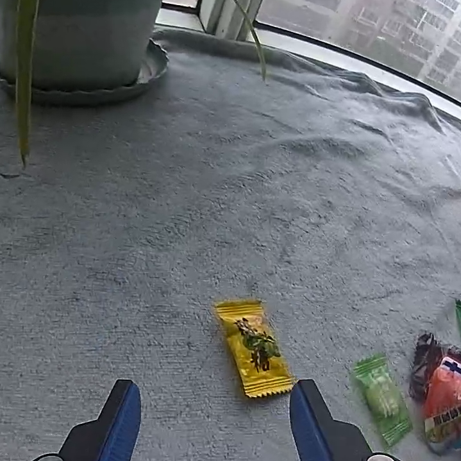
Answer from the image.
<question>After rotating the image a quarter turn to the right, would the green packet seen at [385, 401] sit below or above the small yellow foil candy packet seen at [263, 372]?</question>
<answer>Below</answer>
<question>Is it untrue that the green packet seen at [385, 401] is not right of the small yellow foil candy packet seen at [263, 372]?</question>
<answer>Yes</answer>
